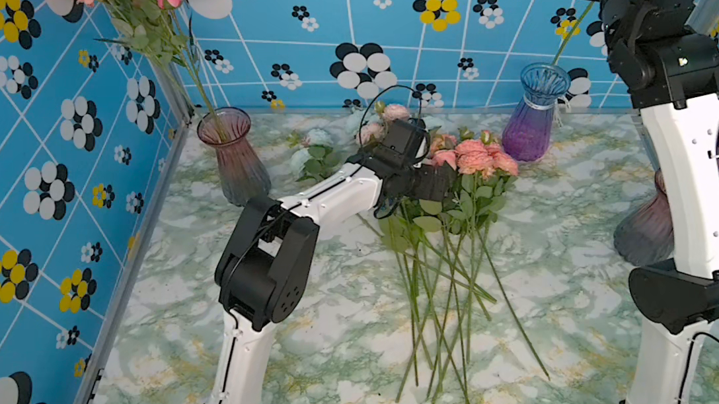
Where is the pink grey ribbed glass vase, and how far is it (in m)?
(246, 183), 0.992 m
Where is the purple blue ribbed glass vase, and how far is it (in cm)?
(530, 120), 103.5 cm
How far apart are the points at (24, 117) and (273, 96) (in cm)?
58.0
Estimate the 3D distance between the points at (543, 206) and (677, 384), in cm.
48.9
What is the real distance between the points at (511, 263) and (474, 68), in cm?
47.3
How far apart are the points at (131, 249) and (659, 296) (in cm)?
98.1
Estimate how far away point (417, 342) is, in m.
0.860
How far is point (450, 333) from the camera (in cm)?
87.9
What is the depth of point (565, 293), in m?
0.928
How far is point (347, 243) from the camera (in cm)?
99.7
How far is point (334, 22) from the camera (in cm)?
108.0
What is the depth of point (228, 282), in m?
0.563
